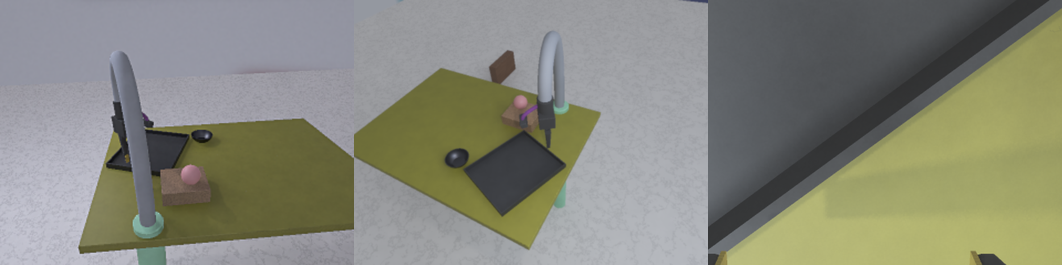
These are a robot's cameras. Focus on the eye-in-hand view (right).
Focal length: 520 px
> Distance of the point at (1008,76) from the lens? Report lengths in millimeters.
186 mm
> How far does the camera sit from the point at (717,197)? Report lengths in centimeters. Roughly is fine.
18 cm
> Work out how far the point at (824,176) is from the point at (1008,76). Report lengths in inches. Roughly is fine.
3 in
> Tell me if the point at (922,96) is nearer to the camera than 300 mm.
yes
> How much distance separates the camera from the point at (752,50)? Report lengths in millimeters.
165 mm
